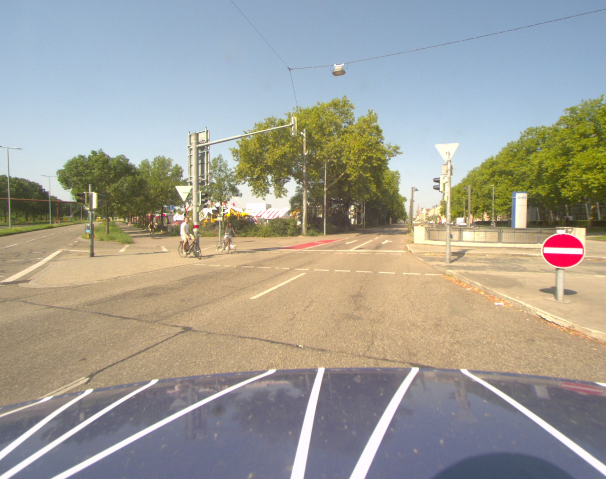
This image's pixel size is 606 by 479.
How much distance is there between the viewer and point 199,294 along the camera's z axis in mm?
6981

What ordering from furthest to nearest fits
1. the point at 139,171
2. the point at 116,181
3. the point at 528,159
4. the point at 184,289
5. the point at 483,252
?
the point at 528,159
the point at 139,171
the point at 116,181
the point at 483,252
the point at 184,289

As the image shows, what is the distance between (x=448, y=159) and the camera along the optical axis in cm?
953

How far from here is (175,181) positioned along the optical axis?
33242mm

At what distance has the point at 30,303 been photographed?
668 cm

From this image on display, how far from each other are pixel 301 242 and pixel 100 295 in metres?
18.8

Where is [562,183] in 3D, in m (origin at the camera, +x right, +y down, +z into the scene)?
(32.23, -6.92, 31.88)

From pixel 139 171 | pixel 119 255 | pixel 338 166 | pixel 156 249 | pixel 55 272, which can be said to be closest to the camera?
pixel 55 272

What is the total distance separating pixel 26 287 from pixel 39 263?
21.5ft

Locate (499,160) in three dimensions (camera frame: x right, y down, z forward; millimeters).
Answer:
(44390, -17916, 58953)

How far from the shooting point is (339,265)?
1106 cm

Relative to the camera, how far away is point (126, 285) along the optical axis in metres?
8.31

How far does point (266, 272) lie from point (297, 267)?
1388 mm

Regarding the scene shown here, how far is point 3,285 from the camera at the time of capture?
28.3 ft

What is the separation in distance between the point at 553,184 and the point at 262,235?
121 feet

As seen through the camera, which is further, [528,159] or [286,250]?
[528,159]

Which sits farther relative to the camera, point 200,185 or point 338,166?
point 338,166

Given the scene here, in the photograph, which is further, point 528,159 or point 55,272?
point 528,159

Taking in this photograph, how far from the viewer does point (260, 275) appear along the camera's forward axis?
30.4 feet

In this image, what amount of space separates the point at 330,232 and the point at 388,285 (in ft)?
88.6

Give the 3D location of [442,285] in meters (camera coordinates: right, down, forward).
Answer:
(3.75, 1.23, 7.22)

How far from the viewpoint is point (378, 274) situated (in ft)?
29.4

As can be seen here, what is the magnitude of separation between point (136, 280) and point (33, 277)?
3.81m
